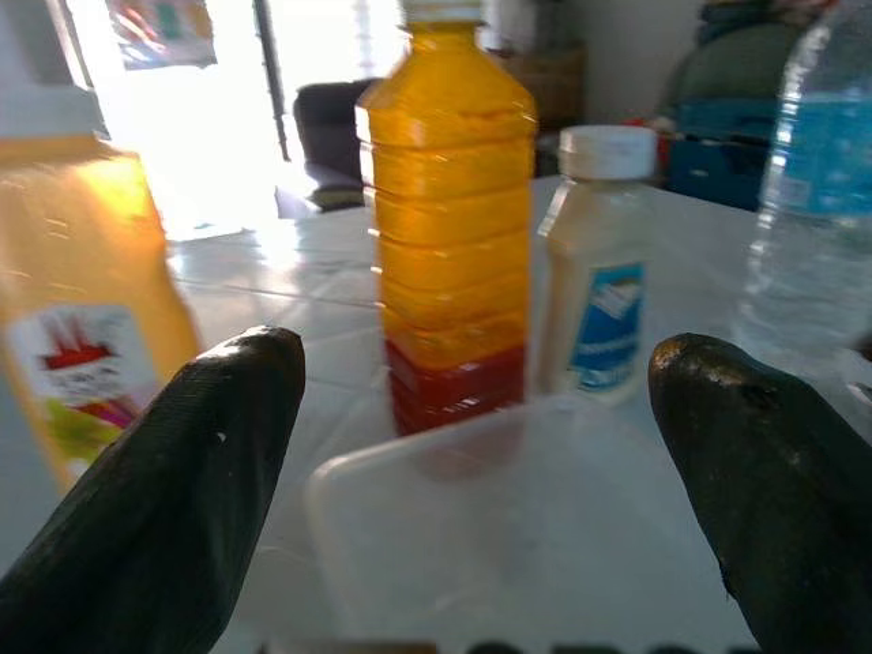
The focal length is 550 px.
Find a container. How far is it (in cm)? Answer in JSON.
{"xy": [446, 128], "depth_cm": 19.4}
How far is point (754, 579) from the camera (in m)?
0.069
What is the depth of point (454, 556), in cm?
21.0
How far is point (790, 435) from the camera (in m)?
0.064
